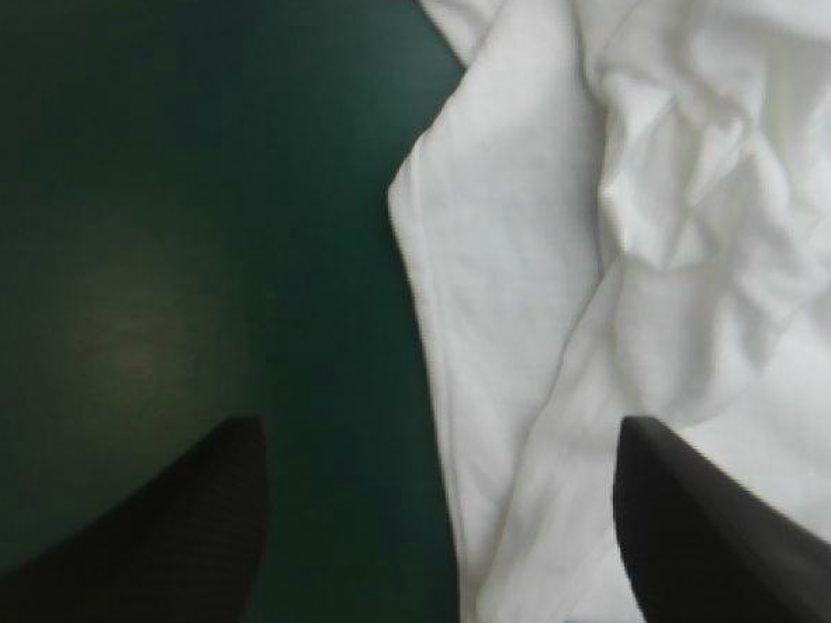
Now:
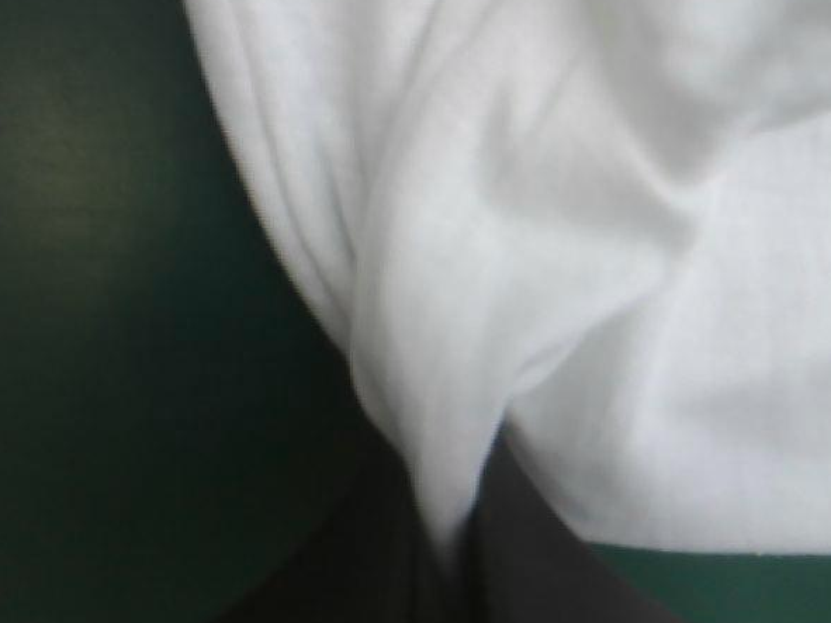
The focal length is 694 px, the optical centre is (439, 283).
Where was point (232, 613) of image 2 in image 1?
on the gripper
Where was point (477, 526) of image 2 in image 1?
on the gripper
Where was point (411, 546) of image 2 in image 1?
on the gripper
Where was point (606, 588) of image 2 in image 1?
on the gripper
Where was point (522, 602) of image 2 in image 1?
on the gripper
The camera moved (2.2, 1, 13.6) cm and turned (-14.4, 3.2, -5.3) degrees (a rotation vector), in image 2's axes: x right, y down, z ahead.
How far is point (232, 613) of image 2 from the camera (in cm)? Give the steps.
Match in image 1: it moves with the camera, so can't triangulate
Estimated depth ≈ 6.5 cm
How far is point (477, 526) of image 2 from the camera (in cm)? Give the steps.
Match in image 1: it moves with the camera, so can't triangulate
Estimated depth ≈ 8.3 cm
